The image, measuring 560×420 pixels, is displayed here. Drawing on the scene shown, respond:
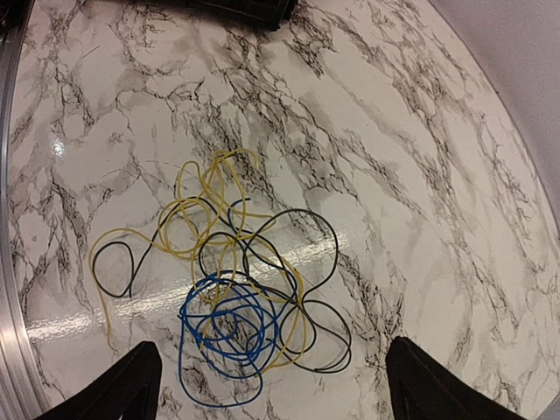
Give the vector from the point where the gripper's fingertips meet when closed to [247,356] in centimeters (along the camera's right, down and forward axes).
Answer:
(-2.2, 6.8, 12.8)

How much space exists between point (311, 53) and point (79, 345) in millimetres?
406

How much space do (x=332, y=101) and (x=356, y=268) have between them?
0.182m

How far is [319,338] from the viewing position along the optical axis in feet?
0.820

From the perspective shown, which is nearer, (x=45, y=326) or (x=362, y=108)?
(x=45, y=326)

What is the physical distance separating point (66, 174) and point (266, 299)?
0.234 m

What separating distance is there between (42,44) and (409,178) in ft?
1.715

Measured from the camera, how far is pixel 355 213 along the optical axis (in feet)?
0.941

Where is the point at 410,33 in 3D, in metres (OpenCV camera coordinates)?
(0.216, -0.273, 0.385)

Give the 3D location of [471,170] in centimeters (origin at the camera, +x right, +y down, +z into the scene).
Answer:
(25.3, -4.8, 32.6)

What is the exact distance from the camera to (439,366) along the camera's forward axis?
0.069m

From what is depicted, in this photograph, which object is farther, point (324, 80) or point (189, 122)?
point (324, 80)

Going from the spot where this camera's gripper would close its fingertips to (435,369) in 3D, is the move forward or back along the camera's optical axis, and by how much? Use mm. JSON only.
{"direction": "back", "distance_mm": 26}

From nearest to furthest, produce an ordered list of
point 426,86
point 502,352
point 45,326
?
point 45,326, point 502,352, point 426,86

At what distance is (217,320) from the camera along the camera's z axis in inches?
9.56

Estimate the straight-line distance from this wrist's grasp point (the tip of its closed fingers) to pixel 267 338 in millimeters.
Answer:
160

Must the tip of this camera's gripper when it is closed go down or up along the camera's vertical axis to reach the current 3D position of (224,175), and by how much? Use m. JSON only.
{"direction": "up", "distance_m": 0.082}

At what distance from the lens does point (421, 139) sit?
1.066ft

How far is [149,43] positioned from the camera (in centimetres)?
31.5

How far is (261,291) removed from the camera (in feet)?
0.835

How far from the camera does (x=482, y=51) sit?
1.312 feet

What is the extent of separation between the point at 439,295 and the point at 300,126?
23.1 centimetres

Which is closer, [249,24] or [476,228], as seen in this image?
[476,228]

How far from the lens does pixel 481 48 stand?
0.400 metres

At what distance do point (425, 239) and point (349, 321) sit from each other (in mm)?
120

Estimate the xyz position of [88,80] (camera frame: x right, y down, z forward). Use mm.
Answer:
(-219, -152, 291)

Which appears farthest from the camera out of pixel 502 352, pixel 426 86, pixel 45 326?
pixel 426 86
